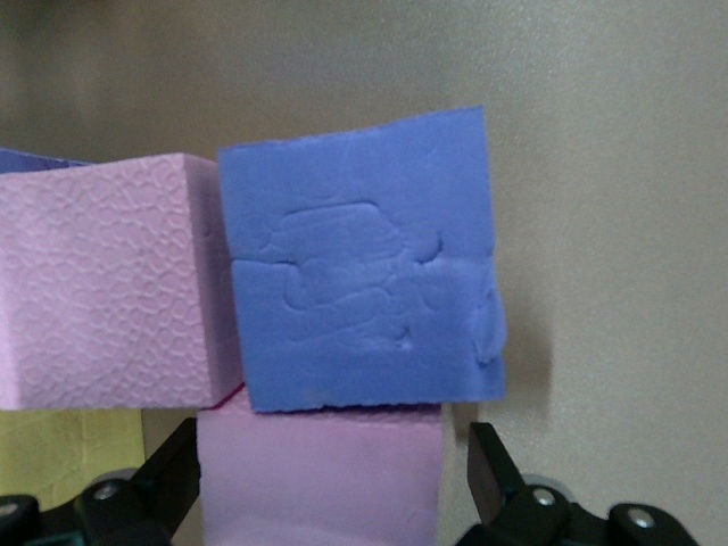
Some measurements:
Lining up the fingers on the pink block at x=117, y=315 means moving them 49mm left and 58mm up.
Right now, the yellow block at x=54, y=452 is 92mm from the gripper tips.
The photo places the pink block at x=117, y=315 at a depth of 103mm.
